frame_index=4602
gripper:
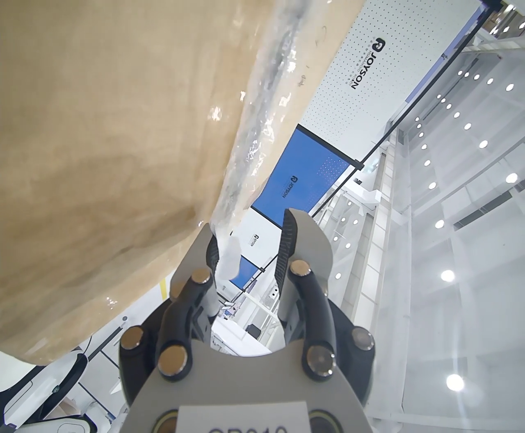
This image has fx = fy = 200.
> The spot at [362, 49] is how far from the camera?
1.51 m
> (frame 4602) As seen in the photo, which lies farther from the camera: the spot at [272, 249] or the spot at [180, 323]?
the spot at [272, 249]
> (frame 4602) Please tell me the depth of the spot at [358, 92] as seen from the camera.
1.72 m
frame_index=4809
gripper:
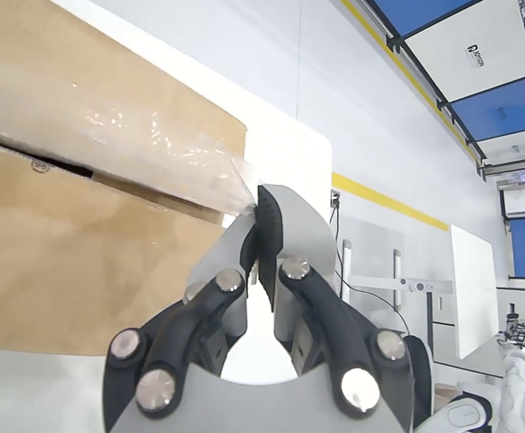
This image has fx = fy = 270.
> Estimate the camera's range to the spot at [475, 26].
2.25 m
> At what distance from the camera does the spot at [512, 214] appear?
4.87 m
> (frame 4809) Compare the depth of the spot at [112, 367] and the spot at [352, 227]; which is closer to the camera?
the spot at [112, 367]
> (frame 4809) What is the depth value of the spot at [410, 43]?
2.57 m
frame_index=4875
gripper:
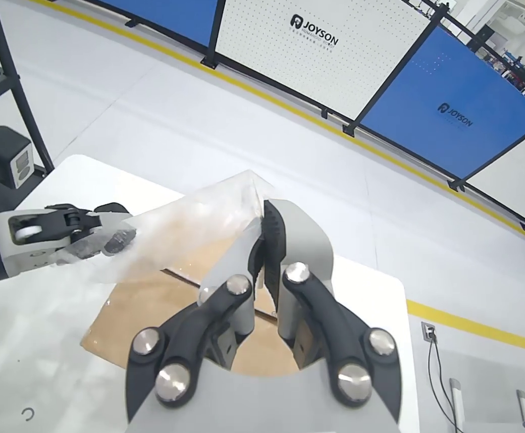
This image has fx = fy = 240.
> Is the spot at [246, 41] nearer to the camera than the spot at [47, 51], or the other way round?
the spot at [47, 51]
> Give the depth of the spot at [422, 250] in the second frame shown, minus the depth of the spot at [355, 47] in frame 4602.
1.02 m
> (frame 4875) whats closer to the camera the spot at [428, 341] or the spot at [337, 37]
the spot at [428, 341]
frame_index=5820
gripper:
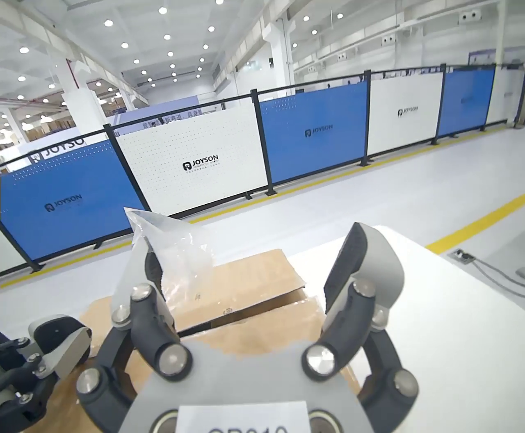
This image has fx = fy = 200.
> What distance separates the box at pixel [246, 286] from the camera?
0.25 m
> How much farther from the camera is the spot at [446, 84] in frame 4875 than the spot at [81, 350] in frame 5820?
1.74 m
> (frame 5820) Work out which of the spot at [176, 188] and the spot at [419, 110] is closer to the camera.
the spot at [176, 188]
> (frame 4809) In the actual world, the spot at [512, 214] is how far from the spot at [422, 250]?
3.97 m
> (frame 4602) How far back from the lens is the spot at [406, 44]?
1.35 m
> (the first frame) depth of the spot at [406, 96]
1.55 m
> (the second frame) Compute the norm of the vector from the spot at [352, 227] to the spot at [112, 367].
1.83 m
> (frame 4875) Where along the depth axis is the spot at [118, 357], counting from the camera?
0.29 m
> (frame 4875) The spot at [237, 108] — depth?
1.93 m
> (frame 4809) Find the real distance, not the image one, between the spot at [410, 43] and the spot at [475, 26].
0.57 m
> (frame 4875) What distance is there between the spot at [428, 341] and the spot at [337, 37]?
2.25 m
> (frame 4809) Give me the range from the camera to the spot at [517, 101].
3.15 m
